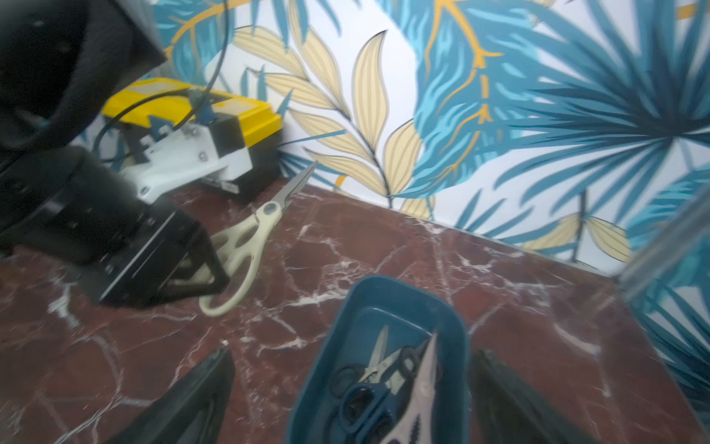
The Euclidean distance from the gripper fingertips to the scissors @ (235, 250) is 20.2 cm.
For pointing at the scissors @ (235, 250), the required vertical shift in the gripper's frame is down.
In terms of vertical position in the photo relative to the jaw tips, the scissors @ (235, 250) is further up.
